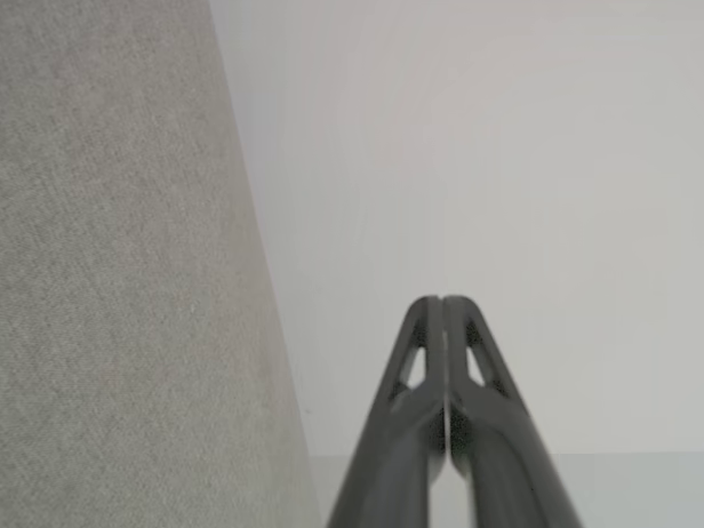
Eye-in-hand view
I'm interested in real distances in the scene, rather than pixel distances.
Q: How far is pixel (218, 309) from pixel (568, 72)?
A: 15.1 inches
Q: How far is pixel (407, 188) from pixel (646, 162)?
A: 10.1 inches
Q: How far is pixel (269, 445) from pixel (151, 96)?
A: 11.0 inches
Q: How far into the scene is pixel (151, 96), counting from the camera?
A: 11.2 inches
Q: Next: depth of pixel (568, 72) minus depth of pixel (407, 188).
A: -4.1 inches
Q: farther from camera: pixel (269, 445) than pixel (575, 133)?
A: no
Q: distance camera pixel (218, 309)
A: 14.1 inches
